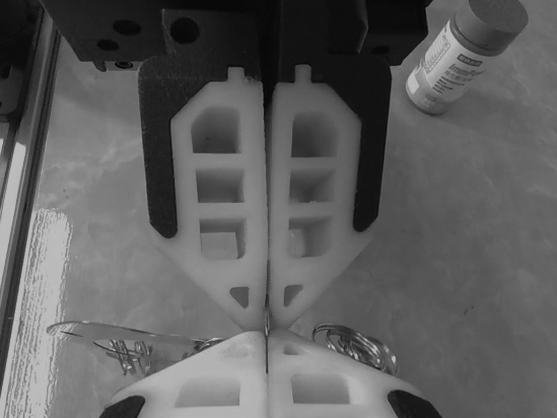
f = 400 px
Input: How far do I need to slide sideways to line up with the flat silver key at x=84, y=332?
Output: 4.7 inches to the left
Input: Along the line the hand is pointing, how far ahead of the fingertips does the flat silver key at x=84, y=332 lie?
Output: 5.2 inches
